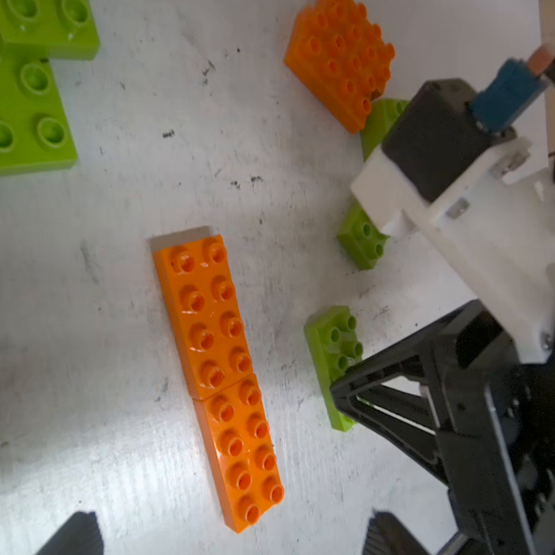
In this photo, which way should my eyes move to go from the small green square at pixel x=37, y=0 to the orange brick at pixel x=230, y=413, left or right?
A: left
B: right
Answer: B
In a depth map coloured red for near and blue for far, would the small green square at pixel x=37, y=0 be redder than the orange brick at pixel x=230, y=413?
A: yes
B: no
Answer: A
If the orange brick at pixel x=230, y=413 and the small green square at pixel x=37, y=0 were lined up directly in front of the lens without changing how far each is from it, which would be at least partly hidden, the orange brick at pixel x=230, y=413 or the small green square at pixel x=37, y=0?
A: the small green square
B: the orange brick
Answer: B
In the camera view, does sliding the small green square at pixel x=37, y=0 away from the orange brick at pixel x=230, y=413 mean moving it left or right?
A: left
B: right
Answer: A
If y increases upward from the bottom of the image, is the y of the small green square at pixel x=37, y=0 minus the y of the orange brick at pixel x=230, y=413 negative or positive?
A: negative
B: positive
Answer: B
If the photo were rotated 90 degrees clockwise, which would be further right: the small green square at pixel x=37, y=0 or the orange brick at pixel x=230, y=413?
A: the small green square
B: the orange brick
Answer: A
